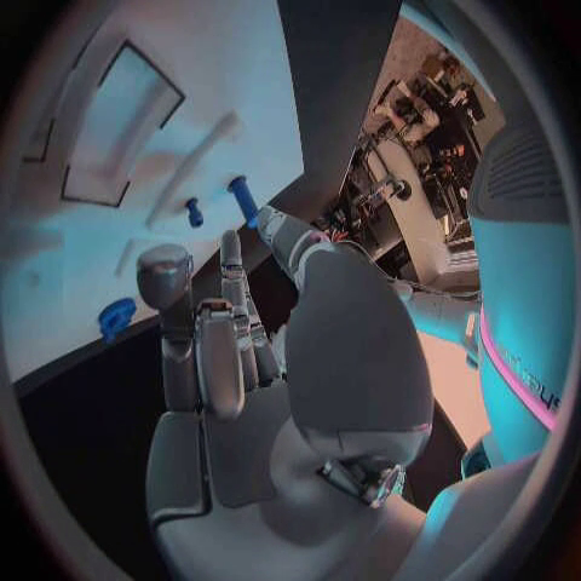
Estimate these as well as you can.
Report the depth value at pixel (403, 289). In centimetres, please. About 39.8 centimetres
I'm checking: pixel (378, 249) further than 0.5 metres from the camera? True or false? True
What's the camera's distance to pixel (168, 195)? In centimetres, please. About 10.7 centimetres
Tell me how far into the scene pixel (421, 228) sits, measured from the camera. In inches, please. About 80.1 inches
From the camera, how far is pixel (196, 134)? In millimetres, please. About 83 millimetres
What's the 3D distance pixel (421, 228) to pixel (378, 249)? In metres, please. About 1.676 metres
